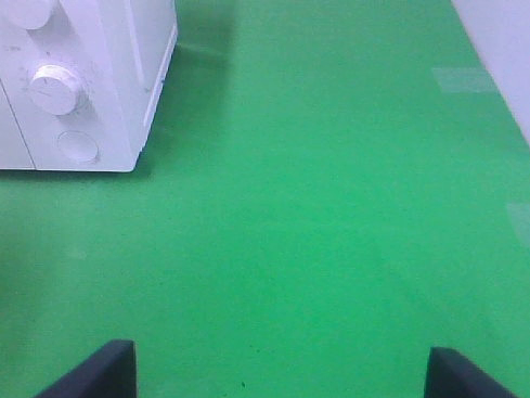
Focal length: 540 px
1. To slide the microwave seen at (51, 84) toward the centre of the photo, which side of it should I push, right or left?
left
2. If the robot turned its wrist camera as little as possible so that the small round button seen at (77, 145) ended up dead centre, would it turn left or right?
left
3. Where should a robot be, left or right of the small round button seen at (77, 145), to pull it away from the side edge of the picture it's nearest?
right
